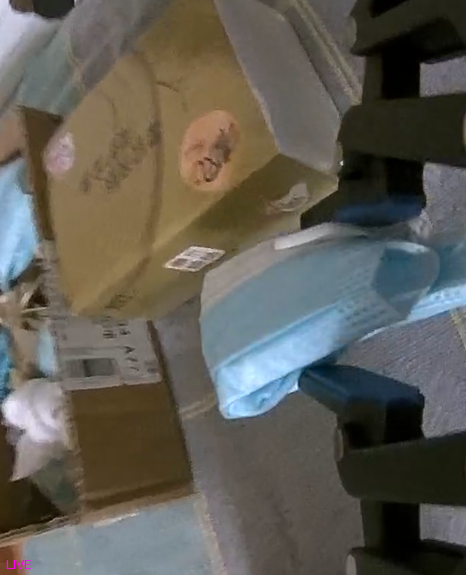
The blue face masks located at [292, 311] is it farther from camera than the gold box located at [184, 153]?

No

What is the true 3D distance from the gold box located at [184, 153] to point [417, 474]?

~15.4cm

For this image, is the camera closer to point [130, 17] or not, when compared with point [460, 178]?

No

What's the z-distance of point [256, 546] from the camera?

~24.4cm

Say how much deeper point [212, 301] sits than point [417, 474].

~6.9cm

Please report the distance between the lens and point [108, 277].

~23.1cm

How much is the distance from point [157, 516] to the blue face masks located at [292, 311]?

~20.5cm

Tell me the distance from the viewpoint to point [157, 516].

~28.8cm

